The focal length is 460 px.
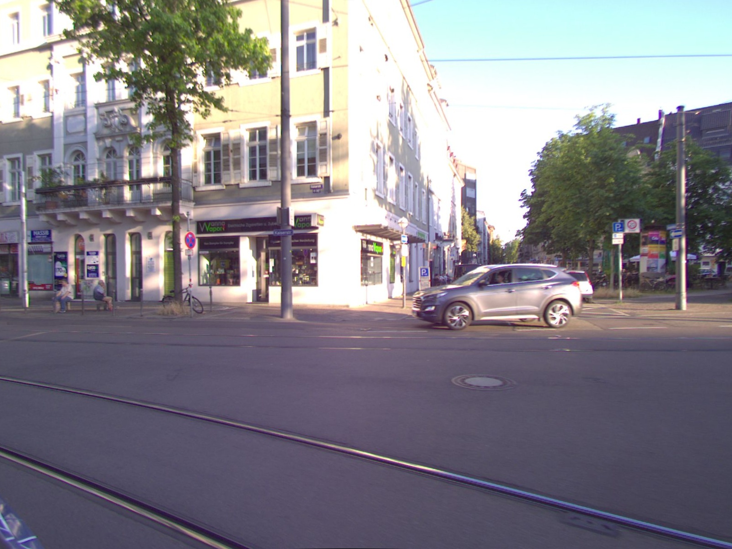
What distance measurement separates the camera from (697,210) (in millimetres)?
31881

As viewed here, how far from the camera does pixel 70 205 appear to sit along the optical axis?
22852 millimetres

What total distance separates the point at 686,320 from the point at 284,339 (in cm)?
1228

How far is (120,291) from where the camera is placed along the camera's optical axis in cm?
2199

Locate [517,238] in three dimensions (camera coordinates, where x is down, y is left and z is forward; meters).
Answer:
(-3.58, -15.58, 47.57)

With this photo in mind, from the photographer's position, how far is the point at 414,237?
25669mm

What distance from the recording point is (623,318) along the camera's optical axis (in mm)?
15918

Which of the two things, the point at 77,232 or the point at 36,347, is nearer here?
the point at 36,347

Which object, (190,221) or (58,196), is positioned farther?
(58,196)

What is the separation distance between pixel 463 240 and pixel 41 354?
65965mm

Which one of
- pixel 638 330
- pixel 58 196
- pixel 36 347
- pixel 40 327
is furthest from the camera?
pixel 58 196

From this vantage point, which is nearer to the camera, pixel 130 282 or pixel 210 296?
pixel 210 296

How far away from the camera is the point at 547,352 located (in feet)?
27.7

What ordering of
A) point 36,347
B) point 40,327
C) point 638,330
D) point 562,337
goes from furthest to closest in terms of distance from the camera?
1. point 40,327
2. point 638,330
3. point 562,337
4. point 36,347

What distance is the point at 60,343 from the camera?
989cm

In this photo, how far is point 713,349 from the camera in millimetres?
8490

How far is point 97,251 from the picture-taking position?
883 inches

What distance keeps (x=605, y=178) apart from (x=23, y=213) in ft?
101

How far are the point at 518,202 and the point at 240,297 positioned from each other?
37298mm

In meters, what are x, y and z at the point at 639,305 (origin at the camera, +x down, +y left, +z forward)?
(1.33, -12.15, 20.73)

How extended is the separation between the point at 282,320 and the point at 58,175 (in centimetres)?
1635

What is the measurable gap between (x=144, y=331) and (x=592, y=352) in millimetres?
10770

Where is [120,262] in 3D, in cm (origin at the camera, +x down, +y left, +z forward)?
(-57, 1207, 2199)
